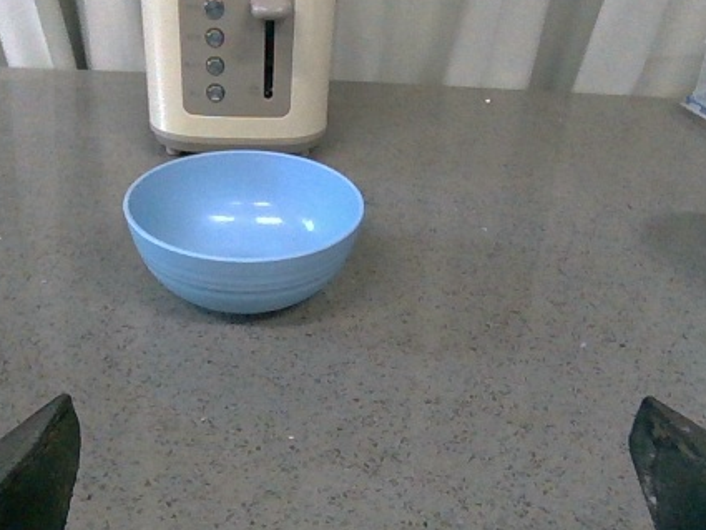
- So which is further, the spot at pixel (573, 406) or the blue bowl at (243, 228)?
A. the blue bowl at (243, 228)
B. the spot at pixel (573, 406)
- A
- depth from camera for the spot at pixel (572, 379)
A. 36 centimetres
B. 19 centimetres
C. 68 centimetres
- A
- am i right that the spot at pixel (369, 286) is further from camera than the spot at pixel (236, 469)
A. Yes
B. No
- A
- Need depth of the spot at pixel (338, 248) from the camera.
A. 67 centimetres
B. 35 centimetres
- B
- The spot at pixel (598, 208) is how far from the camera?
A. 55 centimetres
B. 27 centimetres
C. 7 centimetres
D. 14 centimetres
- A
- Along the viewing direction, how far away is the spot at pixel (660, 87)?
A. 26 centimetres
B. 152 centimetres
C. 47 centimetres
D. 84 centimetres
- D
